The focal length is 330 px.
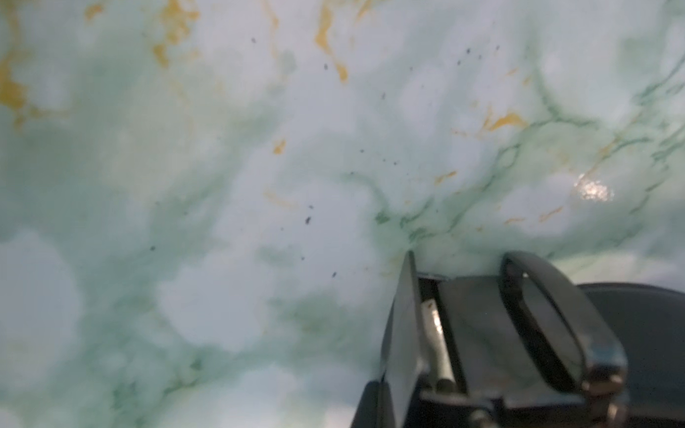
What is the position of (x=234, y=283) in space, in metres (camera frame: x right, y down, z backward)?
(-0.025, 0.016, -0.087)

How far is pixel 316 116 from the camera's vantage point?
7.5 centimetres

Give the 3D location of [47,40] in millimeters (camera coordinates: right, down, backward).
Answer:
(-54, -31, -73)

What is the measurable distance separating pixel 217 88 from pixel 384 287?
57mm

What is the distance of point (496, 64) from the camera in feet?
0.227

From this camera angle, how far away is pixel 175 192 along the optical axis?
0.265ft

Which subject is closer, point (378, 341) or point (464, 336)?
point (464, 336)

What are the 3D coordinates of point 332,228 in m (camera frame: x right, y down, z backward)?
(-0.002, 0.003, -0.082)

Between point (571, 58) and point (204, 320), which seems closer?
point (571, 58)

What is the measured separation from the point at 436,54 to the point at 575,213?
0.053m

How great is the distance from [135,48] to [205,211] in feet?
0.106

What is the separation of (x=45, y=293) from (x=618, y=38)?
0.142 metres

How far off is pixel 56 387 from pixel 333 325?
0.068m

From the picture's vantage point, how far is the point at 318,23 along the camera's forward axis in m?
0.069

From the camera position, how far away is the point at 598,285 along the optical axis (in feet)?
0.269

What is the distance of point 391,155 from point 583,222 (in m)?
0.055

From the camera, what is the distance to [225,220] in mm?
82

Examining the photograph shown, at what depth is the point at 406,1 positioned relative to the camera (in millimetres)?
67

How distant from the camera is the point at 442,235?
81 mm

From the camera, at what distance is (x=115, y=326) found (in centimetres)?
9.1
